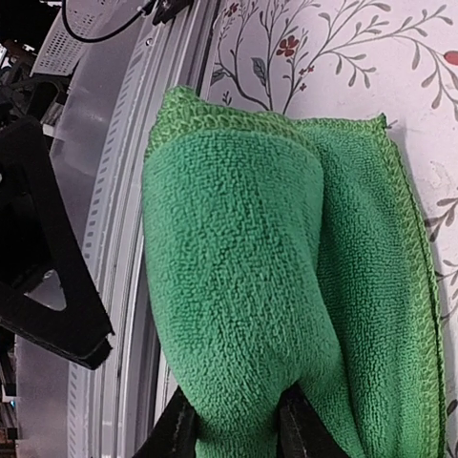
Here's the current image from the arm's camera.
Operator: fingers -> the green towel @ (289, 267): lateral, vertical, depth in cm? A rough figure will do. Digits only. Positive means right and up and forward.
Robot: [+1, +5, +0]
